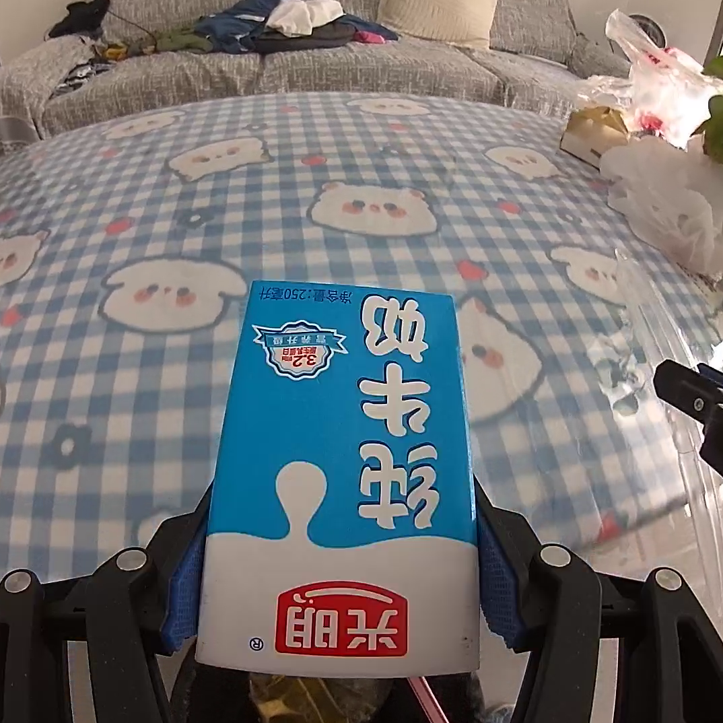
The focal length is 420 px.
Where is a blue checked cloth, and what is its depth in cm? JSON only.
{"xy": [84, 418], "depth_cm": 19.9}
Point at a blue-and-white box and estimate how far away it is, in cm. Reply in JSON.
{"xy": [342, 564], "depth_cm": 8.5}
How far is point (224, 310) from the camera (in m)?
0.246
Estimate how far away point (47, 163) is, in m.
0.382
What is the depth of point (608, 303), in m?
0.274
